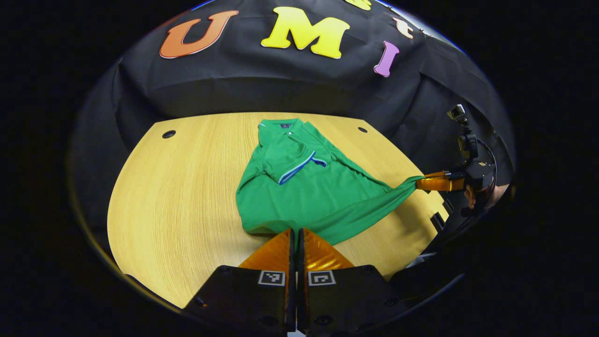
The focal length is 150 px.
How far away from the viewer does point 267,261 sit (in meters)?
0.085

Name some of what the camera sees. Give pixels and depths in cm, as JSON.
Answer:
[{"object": "table", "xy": [178, 196], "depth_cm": 22.6}, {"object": "shirt", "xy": [299, 187], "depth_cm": 31.0}]

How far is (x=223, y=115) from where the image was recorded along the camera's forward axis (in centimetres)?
50.4

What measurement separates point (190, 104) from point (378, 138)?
32.85 inches

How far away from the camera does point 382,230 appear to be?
264 millimetres

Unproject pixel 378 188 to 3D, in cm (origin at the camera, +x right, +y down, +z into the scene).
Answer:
(20.8, 4.8, 35.1)

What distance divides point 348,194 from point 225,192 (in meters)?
0.260

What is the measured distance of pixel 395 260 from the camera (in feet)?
0.679

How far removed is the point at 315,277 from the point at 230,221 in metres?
0.207

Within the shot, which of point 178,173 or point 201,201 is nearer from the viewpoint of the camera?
point 201,201

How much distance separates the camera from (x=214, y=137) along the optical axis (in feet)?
1.284

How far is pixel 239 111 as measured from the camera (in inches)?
20.85

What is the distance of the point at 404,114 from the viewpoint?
2.627 feet

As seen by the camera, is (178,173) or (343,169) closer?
(178,173)

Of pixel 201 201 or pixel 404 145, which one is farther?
pixel 404 145

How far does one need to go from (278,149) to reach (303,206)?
188mm

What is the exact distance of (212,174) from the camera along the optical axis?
0.290 meters

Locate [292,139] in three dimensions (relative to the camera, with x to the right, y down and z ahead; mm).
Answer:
(-18, -111, 433)
